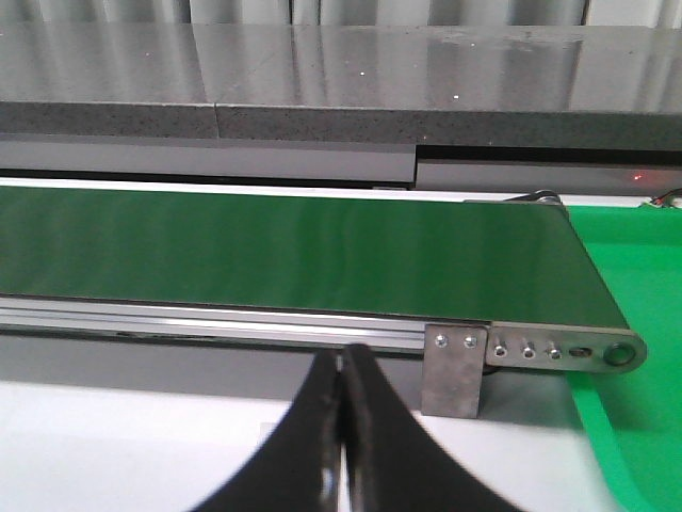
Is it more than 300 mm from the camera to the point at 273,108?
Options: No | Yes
Yes

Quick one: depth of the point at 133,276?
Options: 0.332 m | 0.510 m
0.332 m

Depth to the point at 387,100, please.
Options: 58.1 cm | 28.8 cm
58.1 cm

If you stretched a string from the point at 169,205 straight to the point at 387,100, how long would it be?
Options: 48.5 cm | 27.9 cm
27.9 cm

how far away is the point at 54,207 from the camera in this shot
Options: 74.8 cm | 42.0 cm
42.0 cm

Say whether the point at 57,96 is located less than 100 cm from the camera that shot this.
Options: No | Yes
Yes

